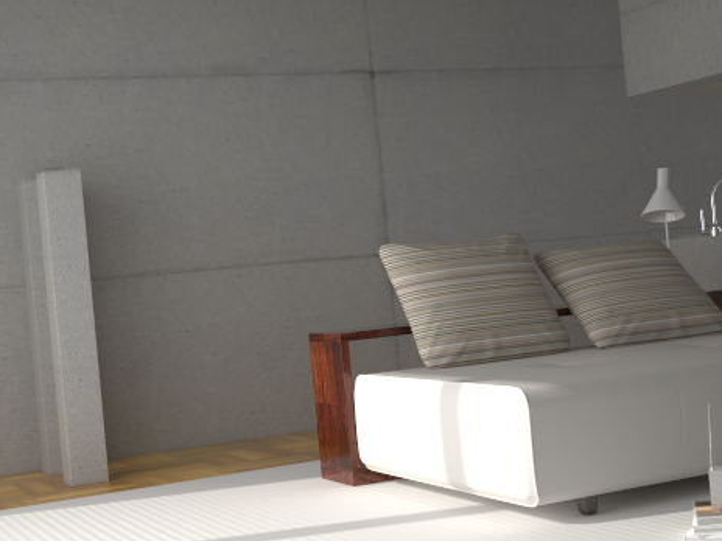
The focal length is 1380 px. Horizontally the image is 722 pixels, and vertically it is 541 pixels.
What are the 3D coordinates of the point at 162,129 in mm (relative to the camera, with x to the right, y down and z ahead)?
(-1225, -873, 8588)

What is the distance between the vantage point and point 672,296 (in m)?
6.73

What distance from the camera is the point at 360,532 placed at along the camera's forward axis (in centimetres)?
529

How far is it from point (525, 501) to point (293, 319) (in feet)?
13.2

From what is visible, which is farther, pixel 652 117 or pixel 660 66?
pixel 652 117

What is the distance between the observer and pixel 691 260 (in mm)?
8434

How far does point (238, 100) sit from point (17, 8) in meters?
1.44

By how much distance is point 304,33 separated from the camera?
899cm

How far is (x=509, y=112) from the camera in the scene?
9575mm

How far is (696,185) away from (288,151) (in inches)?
128

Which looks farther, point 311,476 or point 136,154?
point 136,154

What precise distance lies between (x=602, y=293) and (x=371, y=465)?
4.66 ft

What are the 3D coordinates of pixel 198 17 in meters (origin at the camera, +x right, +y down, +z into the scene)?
(-1.02, -1.59, 8.70)

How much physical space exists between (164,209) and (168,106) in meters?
0.64

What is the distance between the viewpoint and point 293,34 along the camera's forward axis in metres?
8.95

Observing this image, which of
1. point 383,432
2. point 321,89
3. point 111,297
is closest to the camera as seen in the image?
point 383,432

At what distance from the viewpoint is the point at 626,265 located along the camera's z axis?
269 inches

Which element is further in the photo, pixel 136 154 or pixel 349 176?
pixel 349 176

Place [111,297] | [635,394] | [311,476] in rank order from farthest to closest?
[111,297] > [311,476] > [635,394]

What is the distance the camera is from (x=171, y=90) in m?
8.62

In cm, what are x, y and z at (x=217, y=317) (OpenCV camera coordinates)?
(-90, 30, 868)

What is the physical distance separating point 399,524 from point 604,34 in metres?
5.54

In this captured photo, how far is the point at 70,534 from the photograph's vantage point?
5908 millimetres
